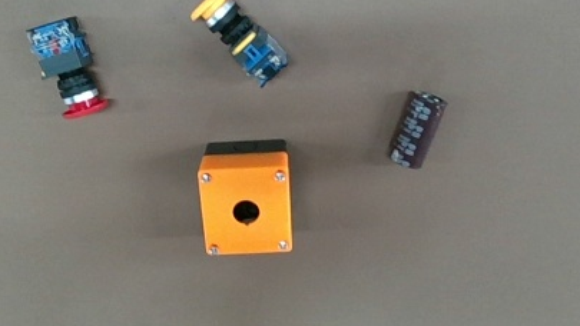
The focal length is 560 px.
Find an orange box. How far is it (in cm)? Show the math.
Location: (245, 180)
Endpoints: (242, 142), (247, 254)
Apparent size = √((247 - 242)² + (254 - 142)²) = 112 px
Real size ≈ 9.5 cm
Distance = focal length · real size / apparent size = 560 · 9.5 / 112 = 47.5 cm
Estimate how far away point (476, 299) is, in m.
0.56
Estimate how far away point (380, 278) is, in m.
0.55
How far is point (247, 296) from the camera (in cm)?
55.5
